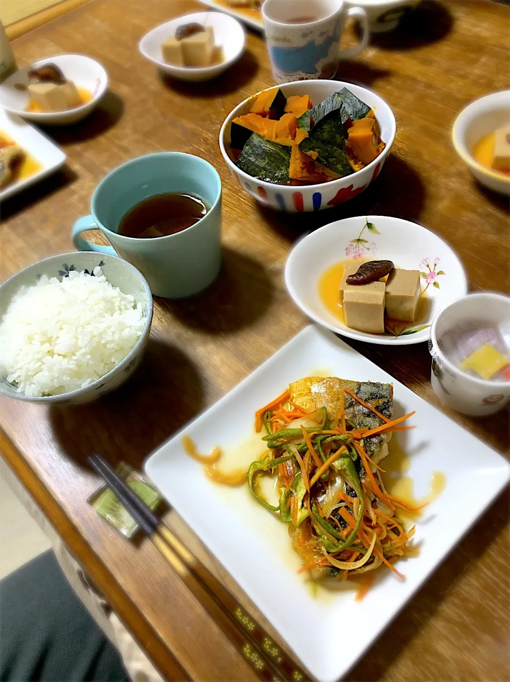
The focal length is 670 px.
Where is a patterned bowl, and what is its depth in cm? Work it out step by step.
Location: (326, 189)
Endpoints: (243, 187), (394, 117)
Span in pixels = √((394 - 243)² + (187 - 117)²) = 166 px
Actual span ≈ 12.5 cm
Depth = focal length · actual span / span in pixels = 670 · 12.5 / 166 = 50.5 cm
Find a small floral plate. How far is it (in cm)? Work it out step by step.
Location: (373, 247)
Endpoints: (285, 267), (465, 277)
Span in pixels = √((465 - 285)² + (277 - 267)²) = 180 px
Actual span ≈ 12.8 cm
Depth = focal length · actual span / span in pixels = 670 · 12.8 / 180 = 47.6 cm
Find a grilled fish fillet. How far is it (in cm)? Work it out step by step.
Location: (353, 409)
Endpoints: (295, 382), (390, 434)
Span in pixels = √((390 - 295)² + (434 - 382)²) = 108 px
Actual span ≈ 6.6 cm
Depth = focal length · actual span / span in pixels = 670 · 6.6 / 108 = 40.9 cm
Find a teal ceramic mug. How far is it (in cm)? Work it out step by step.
Location: (170, 251)
Endpoints: (117, 168), (209, 284)
Span in pixels = √((209 - 117)² + (284 - 168)²) = 148 px
Actual span ≈ 10.3 cm
Depth = focal length · actual span / span in pixels = 670 · 10.3 / 148 = 46.6 cm
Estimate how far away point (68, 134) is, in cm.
63.8
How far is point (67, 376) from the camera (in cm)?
40.5
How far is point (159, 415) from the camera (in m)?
0.441
